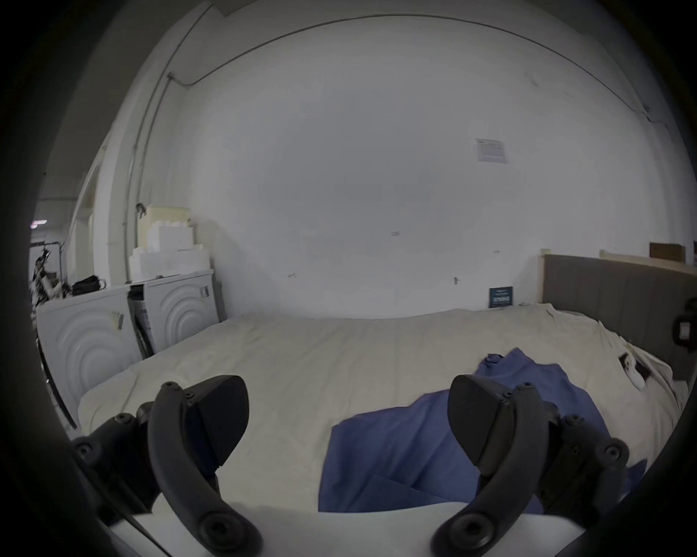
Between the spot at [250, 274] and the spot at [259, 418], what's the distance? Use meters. 1.105
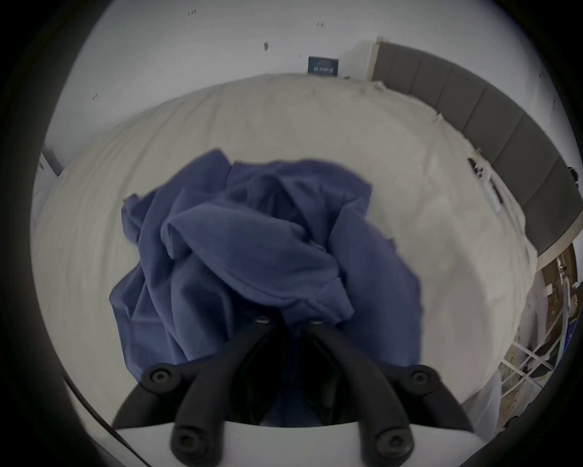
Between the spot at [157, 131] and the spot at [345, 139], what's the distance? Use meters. 0.421
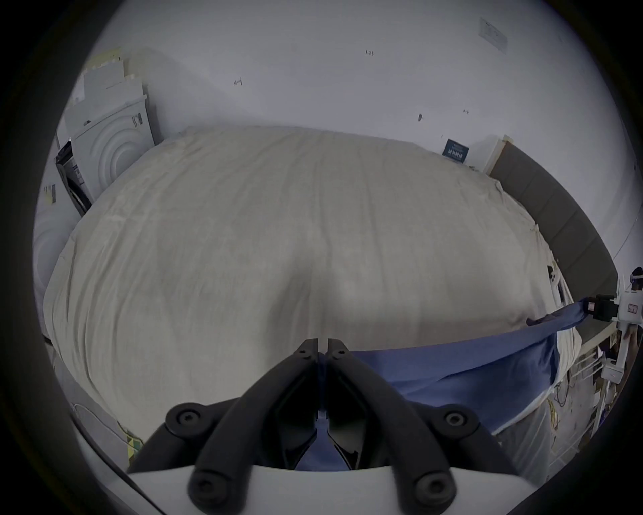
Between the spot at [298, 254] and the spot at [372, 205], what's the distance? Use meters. 0.217
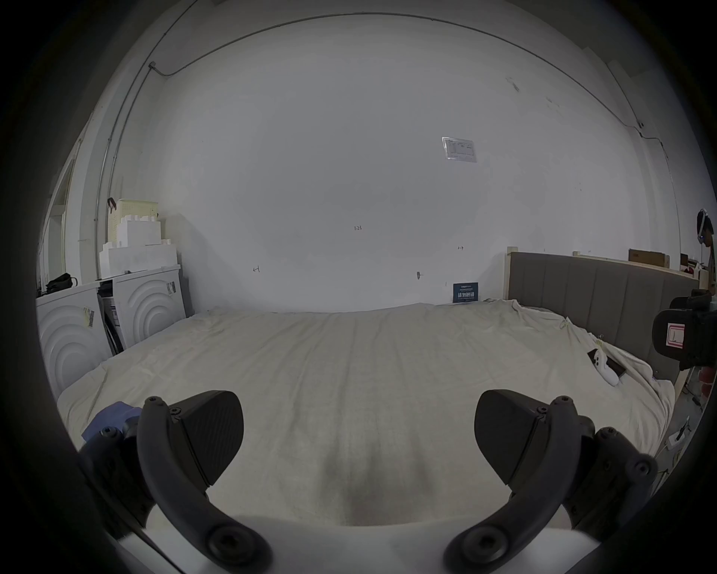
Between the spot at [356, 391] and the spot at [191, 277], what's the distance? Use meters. 1.465
